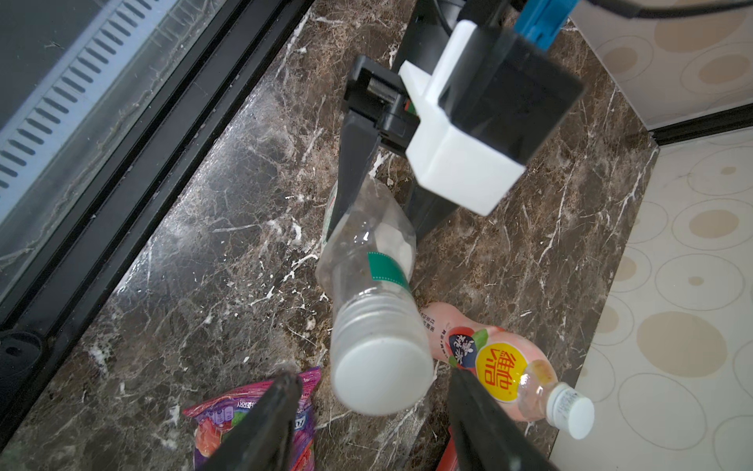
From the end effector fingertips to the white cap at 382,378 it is 0.3 cm.
